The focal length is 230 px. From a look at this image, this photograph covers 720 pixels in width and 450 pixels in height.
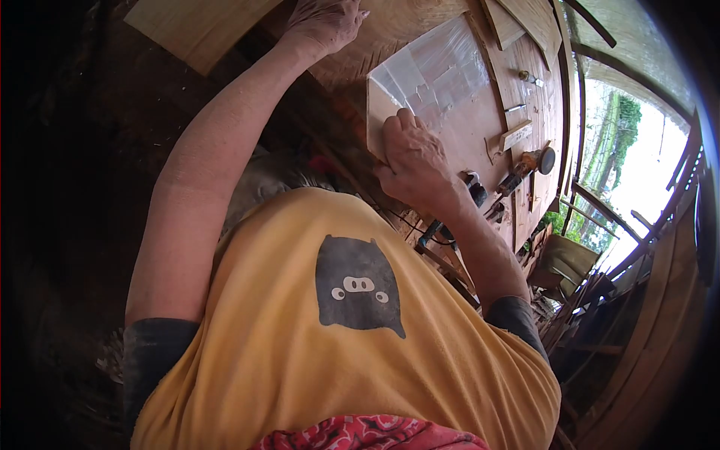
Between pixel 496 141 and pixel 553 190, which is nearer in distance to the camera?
pixel 496 141

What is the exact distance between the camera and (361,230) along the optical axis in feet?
0.862

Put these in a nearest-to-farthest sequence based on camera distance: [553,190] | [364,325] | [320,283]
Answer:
[364,325], [320,283], [553,190]

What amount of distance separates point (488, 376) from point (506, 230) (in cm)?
110.5

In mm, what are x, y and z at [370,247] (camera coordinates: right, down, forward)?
(10, 22, 242)

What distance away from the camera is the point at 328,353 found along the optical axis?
0.133 metres

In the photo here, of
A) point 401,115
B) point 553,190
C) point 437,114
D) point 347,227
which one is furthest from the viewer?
point 553,190

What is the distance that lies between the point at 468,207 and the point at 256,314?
27.0 cm

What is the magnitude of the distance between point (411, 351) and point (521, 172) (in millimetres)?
821

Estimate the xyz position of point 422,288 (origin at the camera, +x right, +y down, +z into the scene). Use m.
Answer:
(0.059, 0.059, 0.210)

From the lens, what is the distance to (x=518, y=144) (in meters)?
0.666

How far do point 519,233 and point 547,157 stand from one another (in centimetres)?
67.1

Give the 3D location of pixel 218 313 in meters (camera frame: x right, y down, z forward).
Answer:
(-0.103, 0.063, 0.135)

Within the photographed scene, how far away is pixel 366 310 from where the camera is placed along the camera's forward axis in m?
0.173

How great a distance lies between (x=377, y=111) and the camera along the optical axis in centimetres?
31.9

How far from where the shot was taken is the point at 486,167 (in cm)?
65.8

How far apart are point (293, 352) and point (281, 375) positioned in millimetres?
18

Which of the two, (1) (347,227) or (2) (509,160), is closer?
(1) (347,227)

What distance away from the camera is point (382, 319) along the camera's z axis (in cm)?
16.7

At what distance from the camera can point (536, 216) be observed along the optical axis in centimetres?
119.6

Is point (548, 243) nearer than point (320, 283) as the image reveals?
No

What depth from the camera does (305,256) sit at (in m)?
0.202

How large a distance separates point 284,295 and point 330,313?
37mm
